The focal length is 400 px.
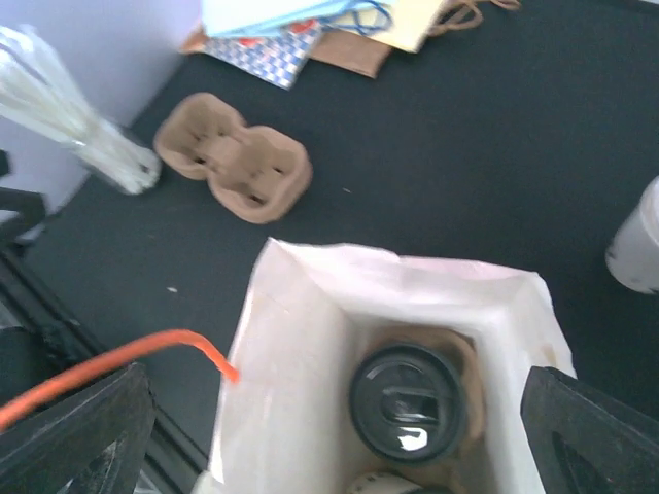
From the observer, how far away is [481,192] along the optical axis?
1.476 feet

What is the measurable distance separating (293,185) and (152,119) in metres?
0.315

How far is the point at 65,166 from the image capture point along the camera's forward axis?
636mm

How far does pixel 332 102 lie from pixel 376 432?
41.7cm

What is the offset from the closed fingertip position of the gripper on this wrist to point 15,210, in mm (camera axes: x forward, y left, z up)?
(113, 165, 53)

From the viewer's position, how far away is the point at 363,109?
52.6 centimetres

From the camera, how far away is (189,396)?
17.92 inches

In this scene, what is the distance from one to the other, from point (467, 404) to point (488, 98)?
36.9cm

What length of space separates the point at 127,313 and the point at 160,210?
14.4 centimetres

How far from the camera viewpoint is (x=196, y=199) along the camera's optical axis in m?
0.546

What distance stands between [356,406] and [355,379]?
0.063 feet

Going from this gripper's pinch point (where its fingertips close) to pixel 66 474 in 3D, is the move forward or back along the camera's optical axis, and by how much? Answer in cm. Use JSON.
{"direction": "back", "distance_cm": 2.9}

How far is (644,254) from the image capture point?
1.029 feet

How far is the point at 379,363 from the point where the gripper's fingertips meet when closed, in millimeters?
221

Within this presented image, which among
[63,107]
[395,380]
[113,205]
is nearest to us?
[395,380]

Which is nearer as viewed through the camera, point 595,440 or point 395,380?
point 595,440

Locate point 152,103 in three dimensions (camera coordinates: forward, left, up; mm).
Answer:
(634, 273, 230)

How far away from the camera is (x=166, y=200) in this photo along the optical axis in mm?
559

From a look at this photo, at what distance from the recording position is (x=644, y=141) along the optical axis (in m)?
0.424

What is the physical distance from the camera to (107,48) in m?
0.609

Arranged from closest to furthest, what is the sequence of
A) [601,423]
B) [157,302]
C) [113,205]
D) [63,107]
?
[601,423]
[63,107]
[157,302]
[113,205]

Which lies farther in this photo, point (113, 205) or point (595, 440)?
point (113, 205)

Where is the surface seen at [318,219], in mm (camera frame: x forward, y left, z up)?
(489, 8, 35)

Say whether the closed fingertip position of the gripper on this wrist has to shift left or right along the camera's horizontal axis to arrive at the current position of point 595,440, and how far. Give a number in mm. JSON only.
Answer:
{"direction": "right", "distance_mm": 43}

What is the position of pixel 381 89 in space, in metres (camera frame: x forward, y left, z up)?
(0.531, -0.074, 0.211)

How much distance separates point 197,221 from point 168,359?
178 mm

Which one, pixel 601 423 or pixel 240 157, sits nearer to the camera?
pixel 601 423
